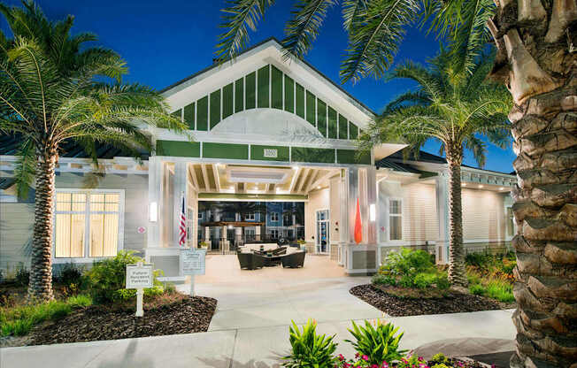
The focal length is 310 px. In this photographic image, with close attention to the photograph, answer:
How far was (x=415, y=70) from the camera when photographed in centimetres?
913

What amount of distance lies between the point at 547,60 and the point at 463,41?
418cm

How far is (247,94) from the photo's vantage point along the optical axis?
10.5 metres

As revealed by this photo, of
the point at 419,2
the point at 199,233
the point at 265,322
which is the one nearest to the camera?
the point at 419,2

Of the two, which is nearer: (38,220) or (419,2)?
(419,2)

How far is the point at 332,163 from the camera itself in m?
11.2

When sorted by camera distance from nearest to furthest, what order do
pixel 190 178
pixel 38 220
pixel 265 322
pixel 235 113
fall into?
pixel 265 322
pixel 38 220
pixel 235 113
pixel 190 178

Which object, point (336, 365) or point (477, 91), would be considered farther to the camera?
point (477, 91)

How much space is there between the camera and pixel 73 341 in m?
5.12

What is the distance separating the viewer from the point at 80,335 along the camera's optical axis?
5.29 meters

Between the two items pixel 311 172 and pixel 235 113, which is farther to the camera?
pixel 311 172

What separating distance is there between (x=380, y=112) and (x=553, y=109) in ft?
28.0

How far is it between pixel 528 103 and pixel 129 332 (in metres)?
6.36

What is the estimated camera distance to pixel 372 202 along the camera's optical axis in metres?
11.4

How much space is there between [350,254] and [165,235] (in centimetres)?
641

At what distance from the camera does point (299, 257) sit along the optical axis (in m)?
13.6

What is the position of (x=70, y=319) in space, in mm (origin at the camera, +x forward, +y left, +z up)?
(5965, 4205, -2618)

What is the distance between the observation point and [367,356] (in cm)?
336

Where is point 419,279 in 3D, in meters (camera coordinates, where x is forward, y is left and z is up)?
(7.82, -3.30, -2.43)

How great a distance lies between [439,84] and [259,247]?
37.2 feet

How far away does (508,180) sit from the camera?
15898 mm

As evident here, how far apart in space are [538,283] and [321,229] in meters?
17.8

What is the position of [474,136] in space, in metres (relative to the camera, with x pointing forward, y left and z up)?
(11.93, -7.18, 1.83)
